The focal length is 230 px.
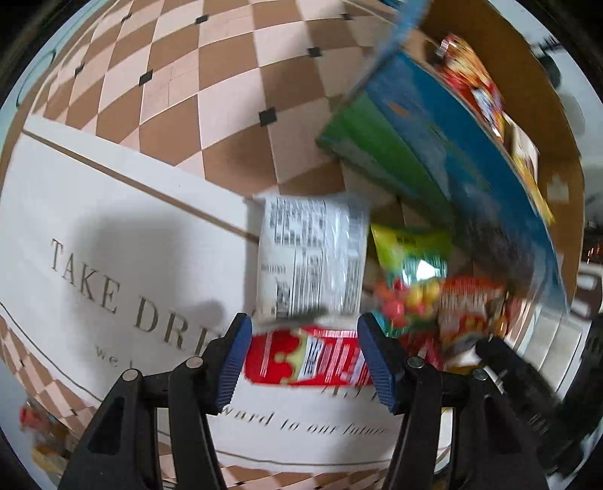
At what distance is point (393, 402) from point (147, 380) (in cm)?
8.4

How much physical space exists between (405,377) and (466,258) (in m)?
0.185

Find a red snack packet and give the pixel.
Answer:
(305, 362)

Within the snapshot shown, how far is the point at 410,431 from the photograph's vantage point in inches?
1.53

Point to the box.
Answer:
(433, 143)

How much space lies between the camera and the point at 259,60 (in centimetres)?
12.4

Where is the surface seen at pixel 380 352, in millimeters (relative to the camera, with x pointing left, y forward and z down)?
(-28, 77, 36)

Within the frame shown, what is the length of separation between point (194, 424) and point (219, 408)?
0.048 feet

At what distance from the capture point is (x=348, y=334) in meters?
0.161

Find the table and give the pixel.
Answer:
(113, 241)

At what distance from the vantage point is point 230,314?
0.475 ft

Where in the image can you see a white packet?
[310,256]

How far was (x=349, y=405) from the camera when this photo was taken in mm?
173

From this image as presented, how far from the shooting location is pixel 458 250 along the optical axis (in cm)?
18.6

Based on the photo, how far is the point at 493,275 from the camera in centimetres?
19.3

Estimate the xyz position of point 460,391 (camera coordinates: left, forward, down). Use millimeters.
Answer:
(-50, 51, 44)

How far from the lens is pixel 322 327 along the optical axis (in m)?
0.155

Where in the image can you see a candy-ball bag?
(412,271)
